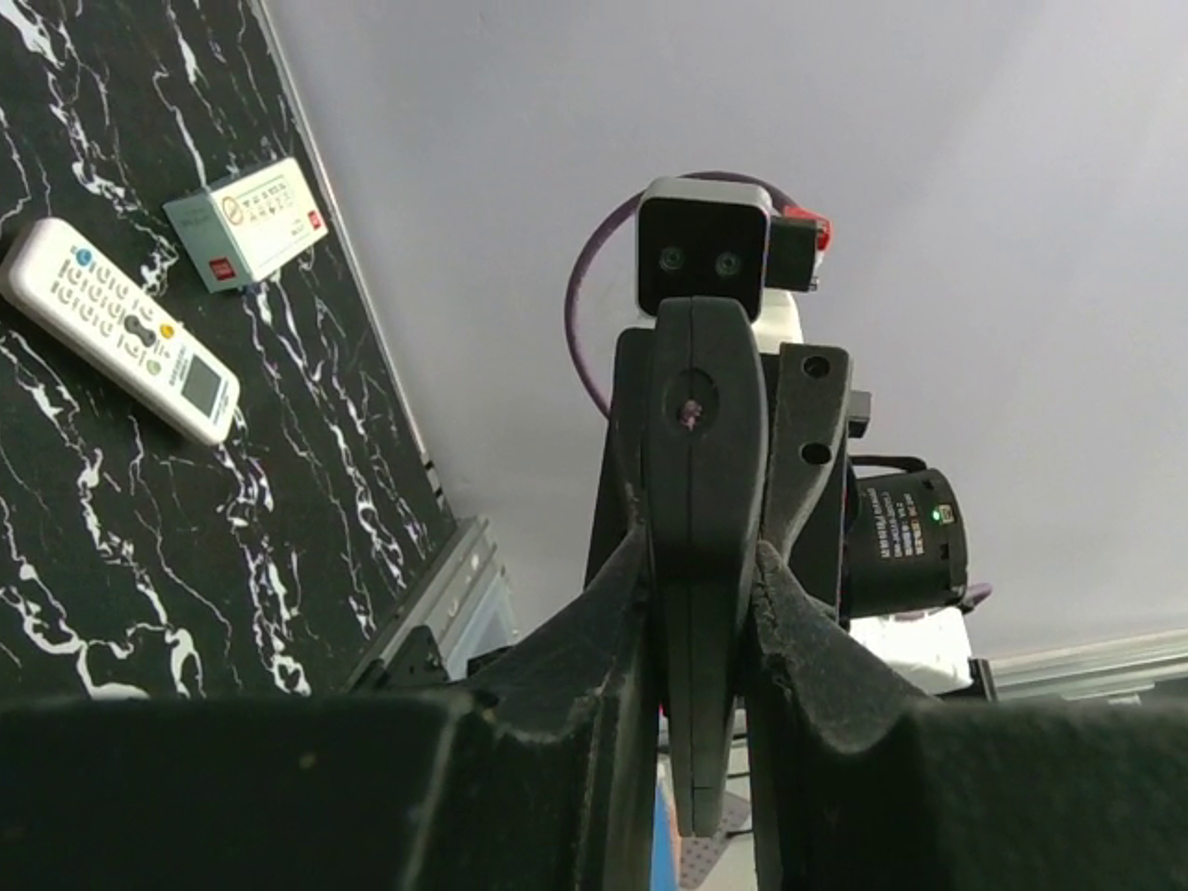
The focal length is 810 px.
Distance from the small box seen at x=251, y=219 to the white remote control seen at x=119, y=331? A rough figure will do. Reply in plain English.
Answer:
About 138 millimeters apart.
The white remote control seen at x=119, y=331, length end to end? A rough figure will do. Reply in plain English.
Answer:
Somewhere around 133 millimeters.
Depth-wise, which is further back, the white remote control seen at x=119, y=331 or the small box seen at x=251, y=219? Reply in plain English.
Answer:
the small box
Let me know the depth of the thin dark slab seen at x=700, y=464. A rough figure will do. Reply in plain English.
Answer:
I'd say 91 millimeters.
